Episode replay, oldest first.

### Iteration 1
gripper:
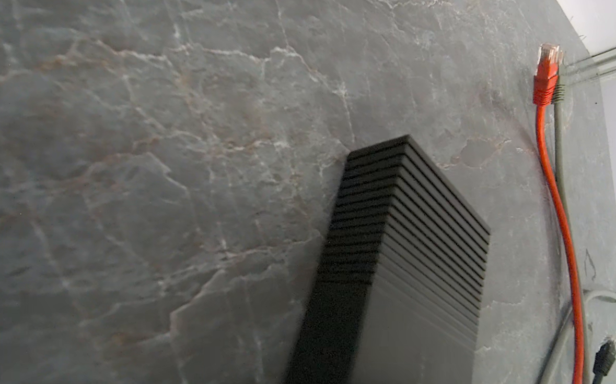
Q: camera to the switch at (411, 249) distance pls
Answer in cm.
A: roughly 11.1cm
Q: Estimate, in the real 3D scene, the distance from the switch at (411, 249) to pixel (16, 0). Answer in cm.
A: roughly 11.2cm
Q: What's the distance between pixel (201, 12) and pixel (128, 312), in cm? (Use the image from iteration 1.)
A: roughly 7.9cm

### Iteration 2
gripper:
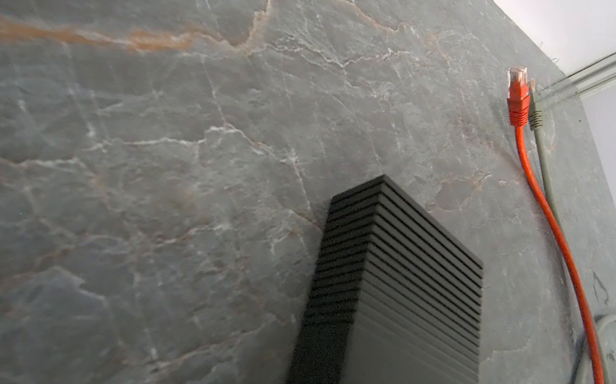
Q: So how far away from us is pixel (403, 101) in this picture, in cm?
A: roughly 19.9cm
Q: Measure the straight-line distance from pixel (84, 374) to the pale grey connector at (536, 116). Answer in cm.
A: roughly 36.8cm
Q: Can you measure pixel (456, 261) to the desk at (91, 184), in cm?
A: roughly 12.1cm
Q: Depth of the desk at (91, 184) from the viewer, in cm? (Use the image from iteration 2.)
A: roughly 9.1cm
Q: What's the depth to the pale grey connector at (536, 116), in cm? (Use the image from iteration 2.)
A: roughly 31.8cm
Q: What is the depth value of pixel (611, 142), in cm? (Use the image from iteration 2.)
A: roughly 56.2cm
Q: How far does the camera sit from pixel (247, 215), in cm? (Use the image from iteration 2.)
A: roughly 11.5cm
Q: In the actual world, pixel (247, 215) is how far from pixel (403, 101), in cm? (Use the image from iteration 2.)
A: roughly 12.3cm
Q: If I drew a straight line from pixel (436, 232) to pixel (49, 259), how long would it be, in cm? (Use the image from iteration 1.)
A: roughly 10.9cm
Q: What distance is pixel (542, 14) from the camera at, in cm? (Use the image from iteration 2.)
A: roughly 45.4cm
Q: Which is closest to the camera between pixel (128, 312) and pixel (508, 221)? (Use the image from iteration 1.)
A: pixel (128, 312)
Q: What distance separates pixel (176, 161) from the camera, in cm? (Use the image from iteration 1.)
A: roughly 9.5cm
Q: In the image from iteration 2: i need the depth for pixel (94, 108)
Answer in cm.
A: roughly 9.8cm
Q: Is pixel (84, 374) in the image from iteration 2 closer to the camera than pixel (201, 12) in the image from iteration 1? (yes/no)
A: yes
